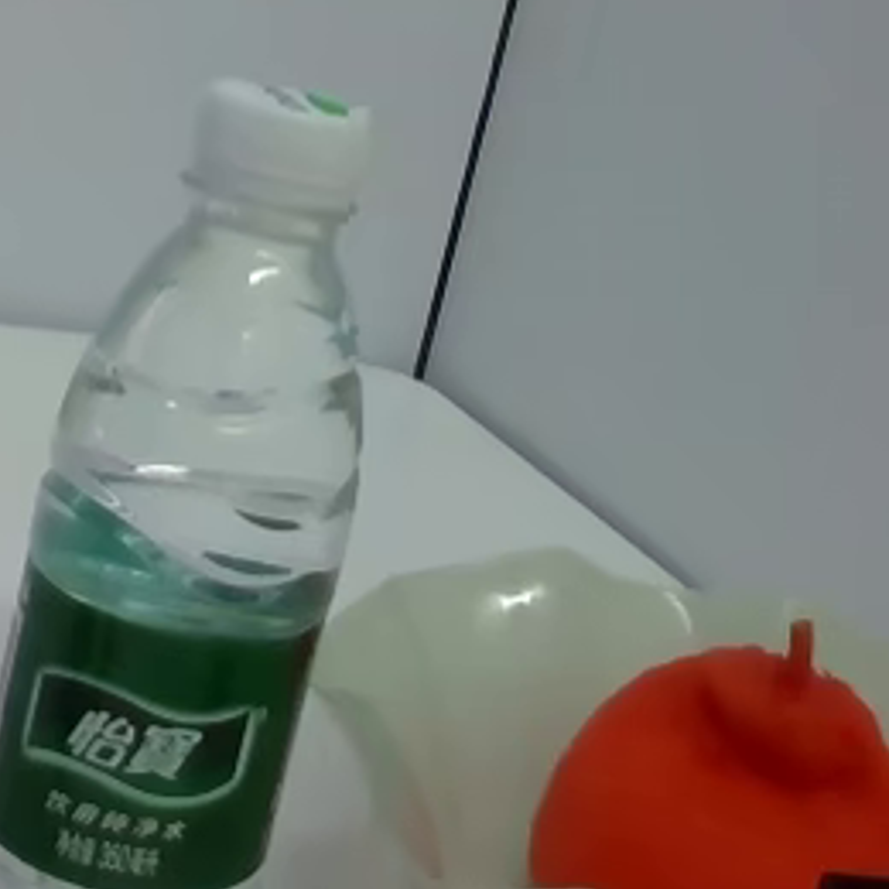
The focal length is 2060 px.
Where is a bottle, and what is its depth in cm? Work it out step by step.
Location: (200, 483)
Endpoints: (35, 513), (333, 587)
Size in the image = √((333 - 35)² + (587 - 513)²) = 307 px
True size ≈ 5.8 cm
Distance = focal length · true size / size in the image = 2060 · 5.8 / 307 = 38.9 cm
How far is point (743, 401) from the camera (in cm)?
71.7
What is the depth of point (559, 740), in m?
0.516
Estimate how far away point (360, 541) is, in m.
0.692
